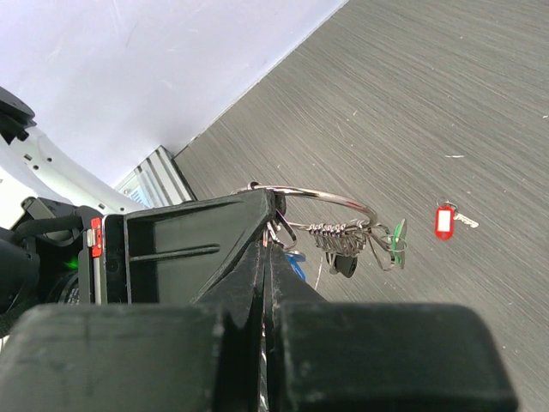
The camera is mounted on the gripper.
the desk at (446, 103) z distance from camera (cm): 53.3
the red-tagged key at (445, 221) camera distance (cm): 46.1
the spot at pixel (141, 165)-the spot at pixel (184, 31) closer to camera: spot at pixel (184, 31)
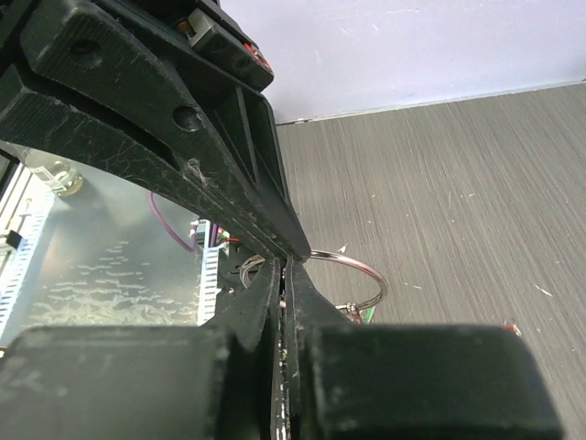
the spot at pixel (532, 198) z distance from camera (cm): 59.8
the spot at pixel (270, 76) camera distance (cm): 16.3
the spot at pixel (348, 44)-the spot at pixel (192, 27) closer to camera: spot at pixel (192, 27)
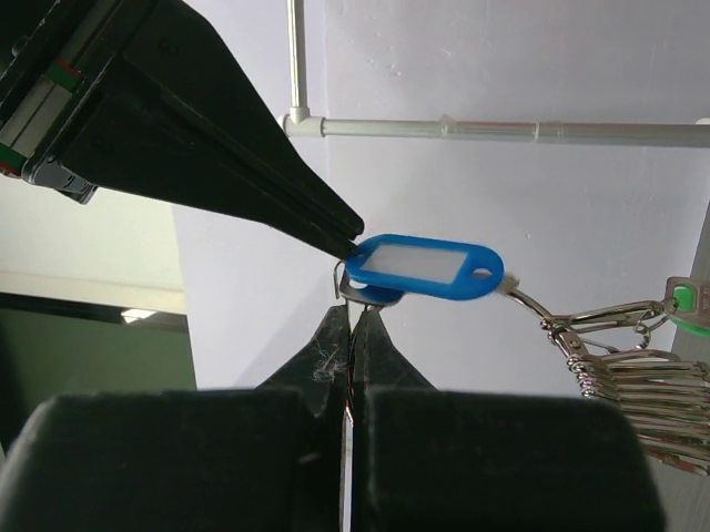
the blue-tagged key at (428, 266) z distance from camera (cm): 11.9
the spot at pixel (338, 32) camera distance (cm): 69.8
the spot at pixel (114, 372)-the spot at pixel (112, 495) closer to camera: spot at pixel (112, 495)
